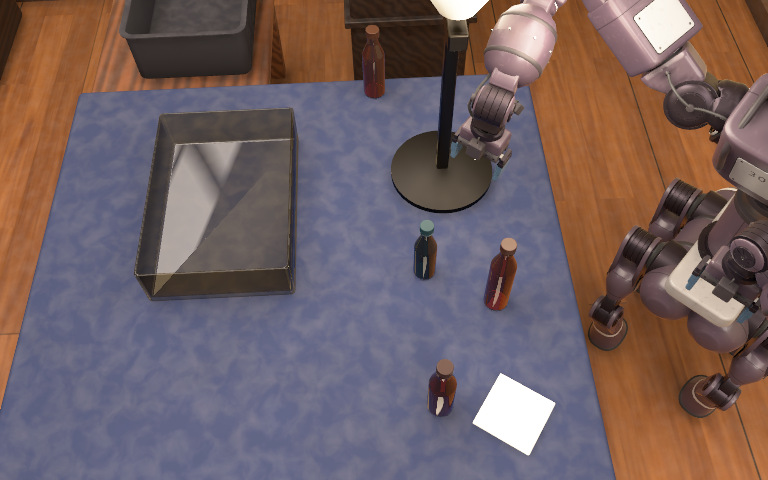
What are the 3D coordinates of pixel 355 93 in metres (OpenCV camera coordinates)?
(-0.080, -0.411, 2.013)

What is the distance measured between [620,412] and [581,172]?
964 mm

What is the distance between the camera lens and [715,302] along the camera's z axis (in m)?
1.809

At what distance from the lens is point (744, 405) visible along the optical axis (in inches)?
89.66

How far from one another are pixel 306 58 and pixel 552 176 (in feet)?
3.939

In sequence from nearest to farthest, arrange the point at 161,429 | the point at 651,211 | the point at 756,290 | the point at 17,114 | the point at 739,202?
the point at 756,290
the point at 161,429
the point at 739,202
the point at 651,211
the point at 17,114

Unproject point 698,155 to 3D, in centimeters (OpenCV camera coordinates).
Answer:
(124.1, -33.4, 283.2)

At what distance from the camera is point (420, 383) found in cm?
154.3

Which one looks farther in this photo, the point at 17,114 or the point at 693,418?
the point at 17,114

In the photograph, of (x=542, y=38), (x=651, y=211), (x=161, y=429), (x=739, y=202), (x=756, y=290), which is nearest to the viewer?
(x=756, y=290)

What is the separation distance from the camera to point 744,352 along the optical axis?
1890mm

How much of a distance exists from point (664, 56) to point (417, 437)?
0.913 metres

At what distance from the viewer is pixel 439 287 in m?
1.671

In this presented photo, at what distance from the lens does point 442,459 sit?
4.771ft

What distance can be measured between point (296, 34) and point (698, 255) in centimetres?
207.4

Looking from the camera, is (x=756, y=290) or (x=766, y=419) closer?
(x=756, y=290)

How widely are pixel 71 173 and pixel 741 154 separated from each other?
62.38 inches

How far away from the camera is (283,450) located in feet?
4.820

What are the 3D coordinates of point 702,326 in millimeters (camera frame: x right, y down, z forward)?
(825, 224, 1859)

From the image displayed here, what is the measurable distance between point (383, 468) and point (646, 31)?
3.325 ft

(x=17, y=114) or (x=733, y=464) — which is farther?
(x=17, y=114)

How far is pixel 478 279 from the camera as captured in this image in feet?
5.515

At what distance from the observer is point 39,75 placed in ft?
10.275
